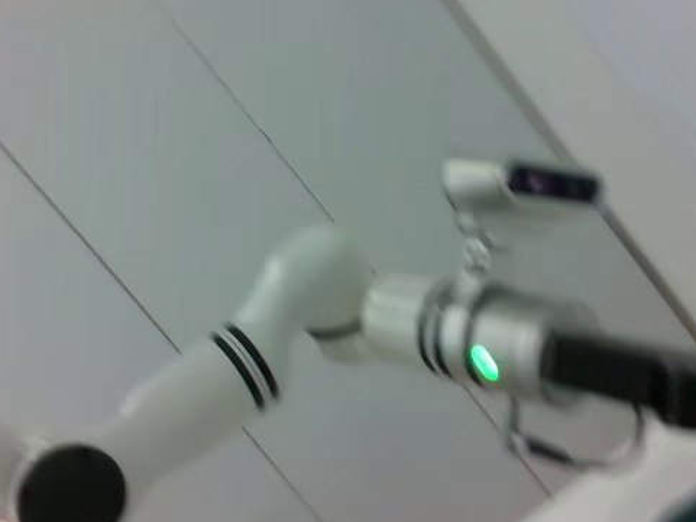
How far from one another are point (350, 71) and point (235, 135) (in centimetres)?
21.5

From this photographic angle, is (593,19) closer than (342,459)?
Yes

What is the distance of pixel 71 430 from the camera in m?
1.590

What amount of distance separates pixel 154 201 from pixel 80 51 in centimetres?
26.7

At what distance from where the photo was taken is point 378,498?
1617 mm

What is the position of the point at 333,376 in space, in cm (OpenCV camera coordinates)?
(-2.6, 20.5, 155.2)

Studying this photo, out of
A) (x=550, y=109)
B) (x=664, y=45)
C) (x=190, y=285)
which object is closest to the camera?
(x=664, y=45)

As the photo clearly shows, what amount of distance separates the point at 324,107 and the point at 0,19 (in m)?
0.541

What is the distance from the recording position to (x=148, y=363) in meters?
1.539

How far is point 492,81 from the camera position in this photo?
135.1 centimetres

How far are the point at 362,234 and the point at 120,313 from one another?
1.459 ft

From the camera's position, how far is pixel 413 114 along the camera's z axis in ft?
4.523

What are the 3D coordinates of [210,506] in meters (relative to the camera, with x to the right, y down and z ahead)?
(-0.255, 0.457, 1.630)

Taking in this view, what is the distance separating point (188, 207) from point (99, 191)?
0.154 meters

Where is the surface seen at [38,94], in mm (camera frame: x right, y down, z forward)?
(-507, -273, 1426)

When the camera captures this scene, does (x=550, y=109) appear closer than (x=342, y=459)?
Yes

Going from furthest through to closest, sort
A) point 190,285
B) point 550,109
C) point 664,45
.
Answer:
point 190,285 > point 550,109 > point 664,45

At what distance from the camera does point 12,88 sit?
142.7cm

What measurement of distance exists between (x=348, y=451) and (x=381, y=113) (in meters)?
0.619

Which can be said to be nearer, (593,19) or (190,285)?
(593,19)

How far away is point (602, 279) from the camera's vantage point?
1.437 meters

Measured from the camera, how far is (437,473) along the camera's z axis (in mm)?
1600

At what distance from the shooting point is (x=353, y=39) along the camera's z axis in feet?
4.455
